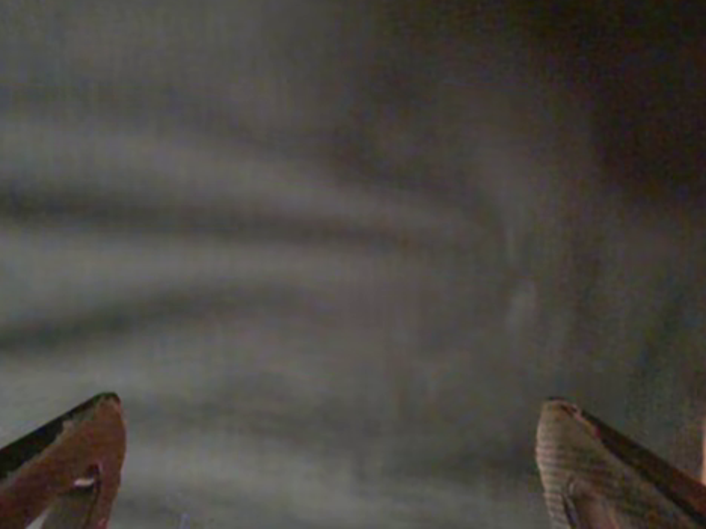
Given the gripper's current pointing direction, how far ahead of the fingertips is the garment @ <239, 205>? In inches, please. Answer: approx. 3.2 in
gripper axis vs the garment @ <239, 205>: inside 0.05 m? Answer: yep
